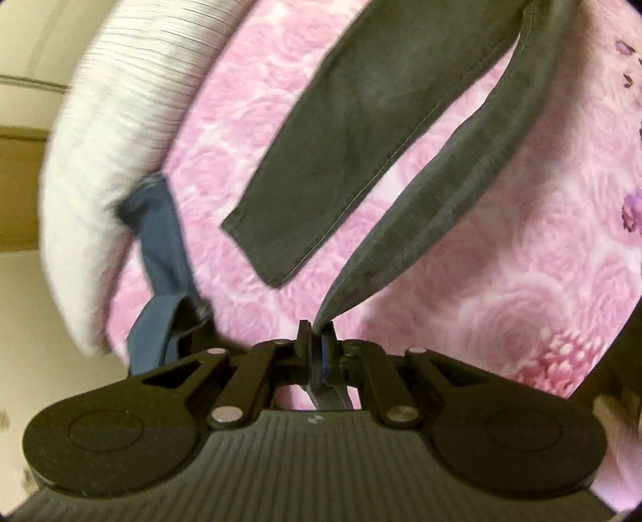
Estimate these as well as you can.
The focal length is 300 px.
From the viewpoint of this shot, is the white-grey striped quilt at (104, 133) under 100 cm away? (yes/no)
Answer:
Yes
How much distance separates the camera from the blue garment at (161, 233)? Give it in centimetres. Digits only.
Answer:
53.2
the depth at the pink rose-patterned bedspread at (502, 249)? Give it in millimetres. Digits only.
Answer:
306
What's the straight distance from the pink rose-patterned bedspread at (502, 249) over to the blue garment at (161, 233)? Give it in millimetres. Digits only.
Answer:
582
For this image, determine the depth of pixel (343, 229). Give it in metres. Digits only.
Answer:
0.389
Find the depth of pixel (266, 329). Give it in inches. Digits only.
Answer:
17.9
